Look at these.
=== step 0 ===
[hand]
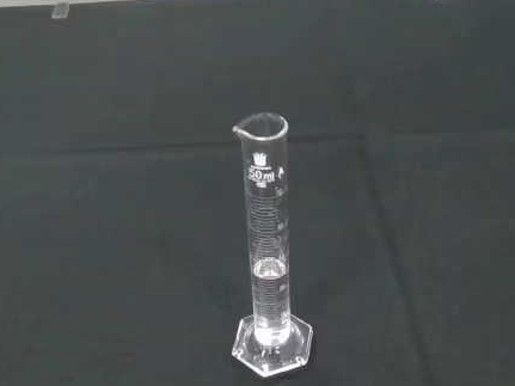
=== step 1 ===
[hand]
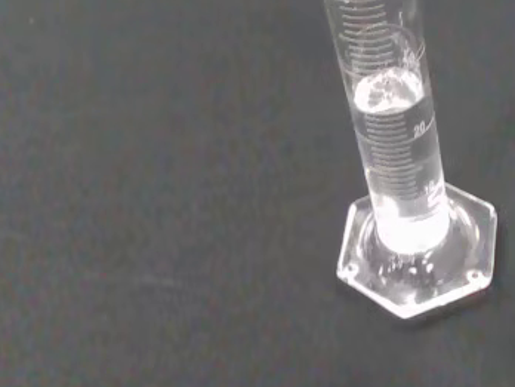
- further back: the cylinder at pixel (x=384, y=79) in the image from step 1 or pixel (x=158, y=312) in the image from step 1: Pixel (x=158, y=312) in the image from step 1
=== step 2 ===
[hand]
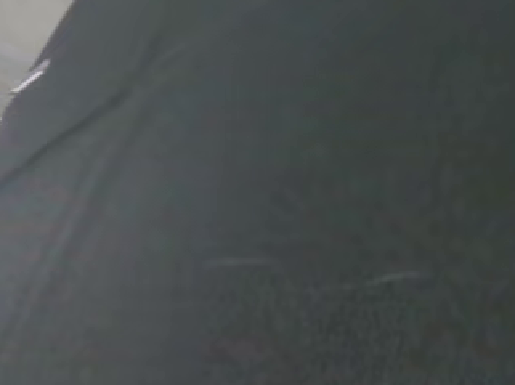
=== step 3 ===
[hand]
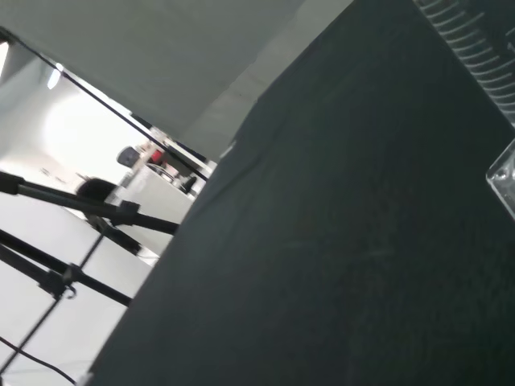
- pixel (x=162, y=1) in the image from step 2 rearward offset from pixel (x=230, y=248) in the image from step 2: 31.2 centimetres
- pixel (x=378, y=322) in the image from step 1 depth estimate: 31.8 centimetres
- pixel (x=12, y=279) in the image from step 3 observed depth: 180.8 centimetres
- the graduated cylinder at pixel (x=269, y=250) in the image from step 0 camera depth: 46.2 centimetres
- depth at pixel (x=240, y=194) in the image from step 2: 37.8 centimetres
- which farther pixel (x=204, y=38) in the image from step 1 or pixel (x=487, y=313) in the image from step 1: Pixel (x=204, y=38) in the image from step 1
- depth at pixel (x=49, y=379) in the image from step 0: 52.2 centimetres
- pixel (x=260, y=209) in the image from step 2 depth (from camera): 35.6 centimetres
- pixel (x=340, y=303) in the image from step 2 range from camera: 28.0 centimetres
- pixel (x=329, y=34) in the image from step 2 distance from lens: 41.4 centimetres
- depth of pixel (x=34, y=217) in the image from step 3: 212.7 centimetres
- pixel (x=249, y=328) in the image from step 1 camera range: 32.9 centimetres
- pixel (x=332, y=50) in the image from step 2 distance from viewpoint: 40.1 centimetres
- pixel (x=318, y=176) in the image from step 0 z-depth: 68.8 centimetres
